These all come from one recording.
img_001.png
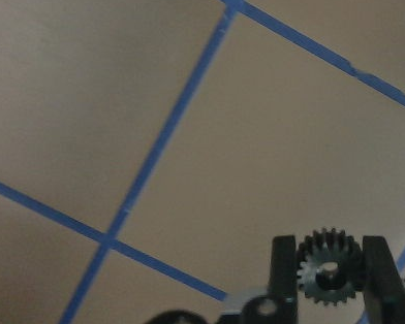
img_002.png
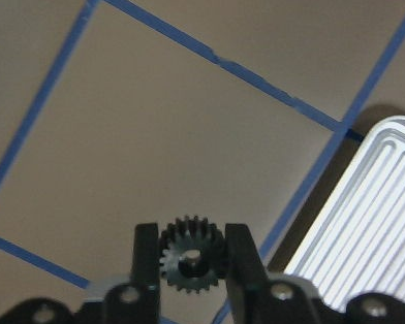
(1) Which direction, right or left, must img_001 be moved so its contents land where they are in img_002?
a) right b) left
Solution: b
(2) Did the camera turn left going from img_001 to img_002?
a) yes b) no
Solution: b
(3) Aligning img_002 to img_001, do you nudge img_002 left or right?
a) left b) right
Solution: b
